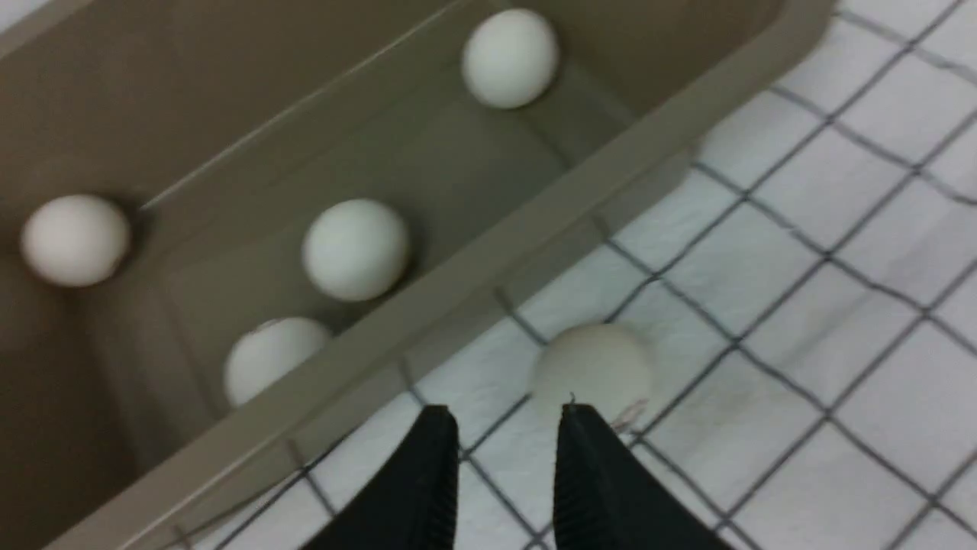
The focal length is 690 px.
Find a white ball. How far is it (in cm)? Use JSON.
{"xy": [510, 58], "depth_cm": 28.7}
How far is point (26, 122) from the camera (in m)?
0.263
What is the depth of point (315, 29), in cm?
29.8
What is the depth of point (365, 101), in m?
0.329
